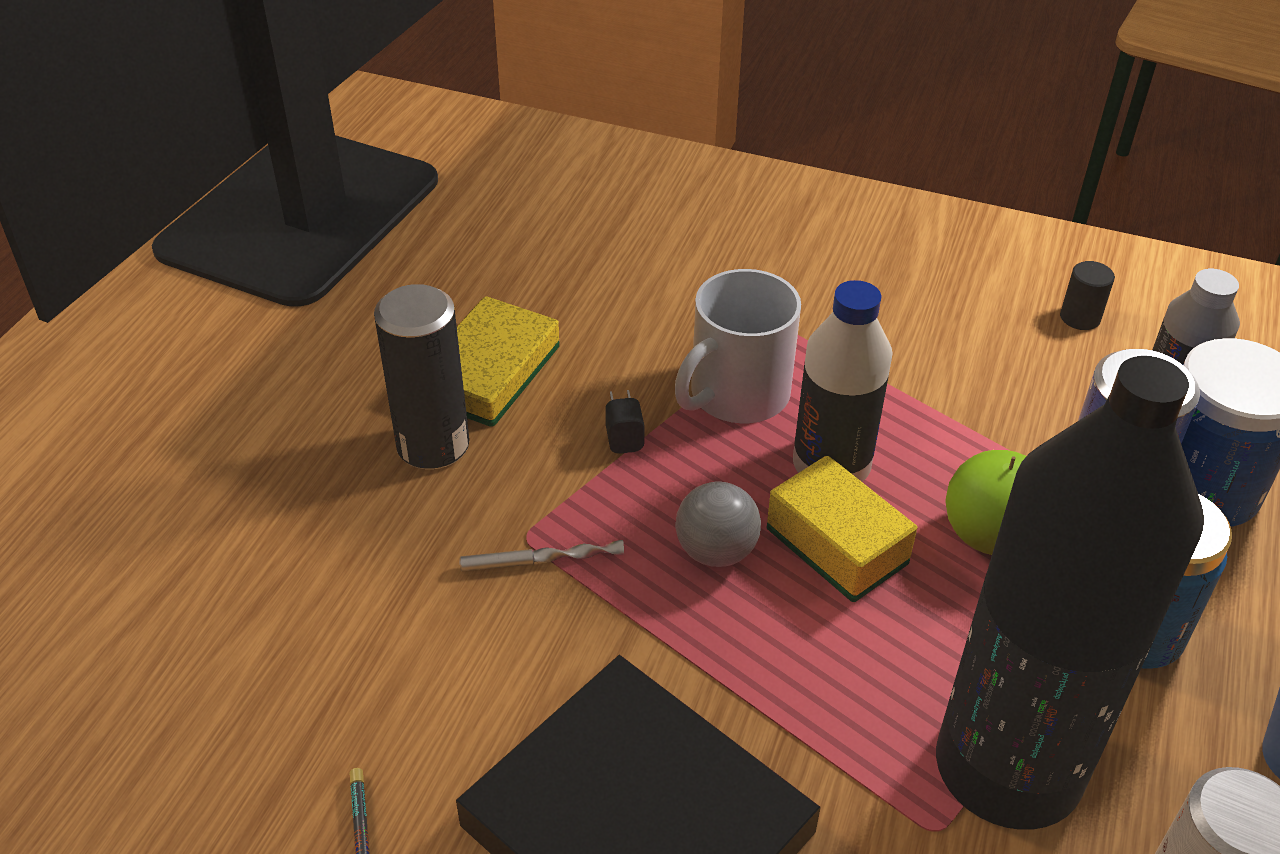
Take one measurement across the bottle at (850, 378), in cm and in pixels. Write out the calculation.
Real span: about 5.6 cm
Edge pixels: (803, 372), (886, 384)
Span in pixels = sqrt((886 - 803)^2 + (384 - 372)^2) = 84 px
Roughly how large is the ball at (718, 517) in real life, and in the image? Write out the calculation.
Real span: about 5.5 cm
Edge pixels: (718, 481), (718, 566)
Span in pixels = 566 - 481 = 85 px
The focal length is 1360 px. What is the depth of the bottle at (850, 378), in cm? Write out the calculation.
Distance = focal length * real span / span in pixels = 1360 * 5.6 / 84 = 90.7 cm
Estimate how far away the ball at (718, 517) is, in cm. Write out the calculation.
Distance = focal length * real span / span in pixels = 1360 * 5.5 / 85 = 88.0 cm
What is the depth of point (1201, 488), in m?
0.92
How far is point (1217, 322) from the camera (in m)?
0.97
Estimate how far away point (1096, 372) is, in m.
0.88
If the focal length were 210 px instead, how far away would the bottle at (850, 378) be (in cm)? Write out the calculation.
Distance = focal length * real span / span in pixels = 210 * 5.6 / 84 = 14.0 cm
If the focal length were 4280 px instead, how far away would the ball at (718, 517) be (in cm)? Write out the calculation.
Distance = focal length * real span / span in pixels = 4280 * 5.5 / 85 = 276.9 cm
